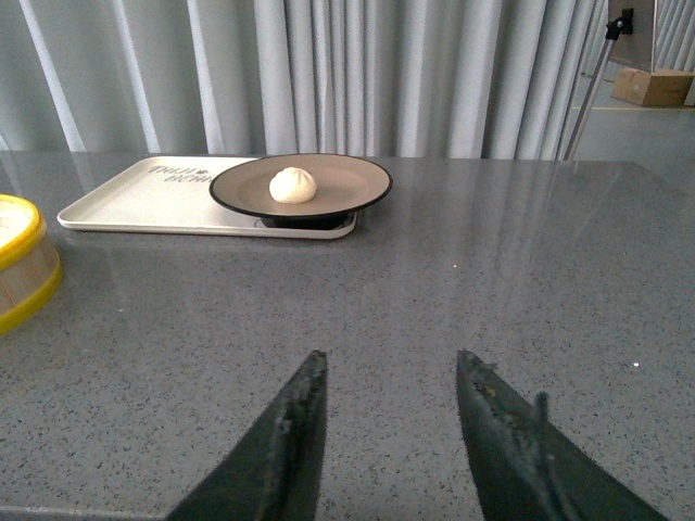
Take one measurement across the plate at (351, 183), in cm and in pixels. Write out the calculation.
Physical size ~ 21.7 cm
Opposite edges: (210, 187), (390, 187)
Size in the image = 390 - 210 = 180 px
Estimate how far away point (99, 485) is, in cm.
24.8
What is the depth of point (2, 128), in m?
0.82
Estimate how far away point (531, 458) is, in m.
0.07
